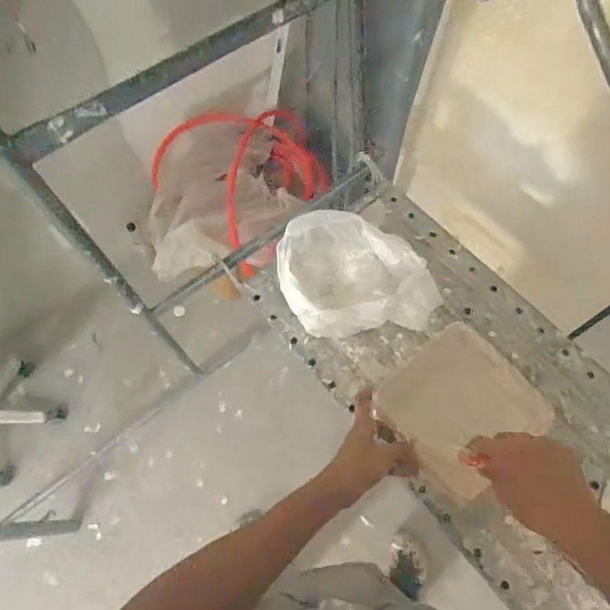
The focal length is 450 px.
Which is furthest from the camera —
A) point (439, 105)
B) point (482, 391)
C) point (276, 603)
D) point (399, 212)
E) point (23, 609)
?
point (23, 609)

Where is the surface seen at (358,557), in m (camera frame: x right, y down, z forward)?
(0.155, 0.729, 1.309)

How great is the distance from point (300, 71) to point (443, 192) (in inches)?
29.25

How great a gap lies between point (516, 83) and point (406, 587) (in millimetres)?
1285

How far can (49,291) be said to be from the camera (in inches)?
60.02

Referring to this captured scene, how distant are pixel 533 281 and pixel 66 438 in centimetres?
152.2

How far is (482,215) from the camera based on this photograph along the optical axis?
1086mm

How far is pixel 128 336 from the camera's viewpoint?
1627 millimetres

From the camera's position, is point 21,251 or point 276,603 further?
point 21,251

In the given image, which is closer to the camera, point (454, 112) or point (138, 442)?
point (454, 112)

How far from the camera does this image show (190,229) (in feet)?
4.70

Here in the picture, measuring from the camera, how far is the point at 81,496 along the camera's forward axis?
1.40m

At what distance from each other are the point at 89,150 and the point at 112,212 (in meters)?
0.21

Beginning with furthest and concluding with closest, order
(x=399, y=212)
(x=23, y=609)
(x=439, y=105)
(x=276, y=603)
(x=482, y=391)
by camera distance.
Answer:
(x=23, y=609)
(x=439, y=105)
(x=399, y=212)
(x=482, y=391)
(x=276, y=603)

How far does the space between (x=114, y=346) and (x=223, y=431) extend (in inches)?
20.06

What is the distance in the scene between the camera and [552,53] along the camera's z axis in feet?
2.48

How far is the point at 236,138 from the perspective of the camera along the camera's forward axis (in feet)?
5.23

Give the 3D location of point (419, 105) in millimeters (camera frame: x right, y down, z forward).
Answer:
(254, -442, 1004)

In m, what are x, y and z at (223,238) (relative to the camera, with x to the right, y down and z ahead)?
(-0.269, -0.219, 1.502)

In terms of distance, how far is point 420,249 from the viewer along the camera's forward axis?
847mm

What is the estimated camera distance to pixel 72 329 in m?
1.59

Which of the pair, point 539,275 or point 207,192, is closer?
point 539,275

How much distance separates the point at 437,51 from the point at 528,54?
179 millimetres
